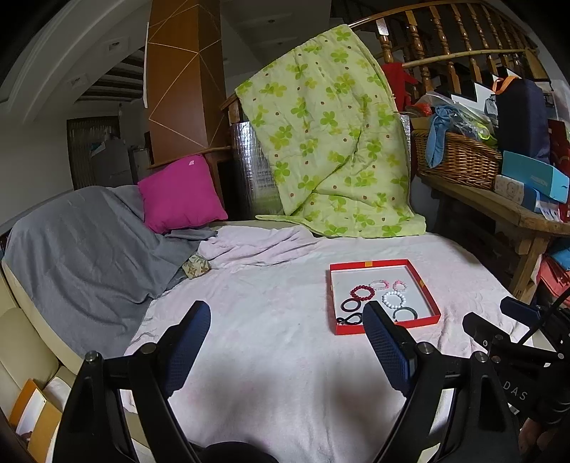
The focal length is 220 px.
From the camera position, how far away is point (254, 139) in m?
1.14

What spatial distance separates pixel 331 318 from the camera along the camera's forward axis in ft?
1.65

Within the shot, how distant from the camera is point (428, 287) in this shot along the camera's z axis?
0.54 m

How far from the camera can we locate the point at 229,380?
14.62 inches

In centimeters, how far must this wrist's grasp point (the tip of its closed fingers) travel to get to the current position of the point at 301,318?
41.9

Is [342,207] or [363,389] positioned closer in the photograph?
[363,389]

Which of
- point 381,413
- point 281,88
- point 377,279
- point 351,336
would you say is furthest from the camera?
point 281,88

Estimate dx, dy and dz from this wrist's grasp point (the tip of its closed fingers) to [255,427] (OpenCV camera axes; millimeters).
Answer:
(-50, 283, 149)

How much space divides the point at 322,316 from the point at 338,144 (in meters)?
0.86

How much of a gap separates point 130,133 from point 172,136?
4.16 meters

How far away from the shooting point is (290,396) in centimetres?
33.2

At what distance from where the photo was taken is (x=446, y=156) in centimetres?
66.5

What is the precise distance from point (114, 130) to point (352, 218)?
494.0 centimetres

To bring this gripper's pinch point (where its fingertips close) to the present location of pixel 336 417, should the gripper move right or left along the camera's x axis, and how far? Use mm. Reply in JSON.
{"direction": "right", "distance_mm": 89}

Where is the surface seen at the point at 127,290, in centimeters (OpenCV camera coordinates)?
(-53.7, 15.9, 59.5)

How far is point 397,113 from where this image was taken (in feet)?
2.92

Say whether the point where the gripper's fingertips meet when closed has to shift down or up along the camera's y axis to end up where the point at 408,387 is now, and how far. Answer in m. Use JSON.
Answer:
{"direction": "down", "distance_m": 0.017}

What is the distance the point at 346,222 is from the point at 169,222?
0.80m

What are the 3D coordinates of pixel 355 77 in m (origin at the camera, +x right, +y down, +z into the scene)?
(0.369, -0.877, 0.854)

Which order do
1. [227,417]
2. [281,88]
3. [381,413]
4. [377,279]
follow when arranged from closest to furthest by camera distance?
[381,413]
[227,417]
[377,279]
[281,88]

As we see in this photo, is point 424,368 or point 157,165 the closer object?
point 424,368

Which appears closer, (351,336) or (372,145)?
(351,336)

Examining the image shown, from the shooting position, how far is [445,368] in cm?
5.5

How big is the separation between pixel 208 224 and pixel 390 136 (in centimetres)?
104.5

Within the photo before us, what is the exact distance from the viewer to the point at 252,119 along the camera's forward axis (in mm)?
1026

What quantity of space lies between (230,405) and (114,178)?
4.53m

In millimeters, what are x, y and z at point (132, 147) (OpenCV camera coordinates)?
(-3135, -1992, 3371)
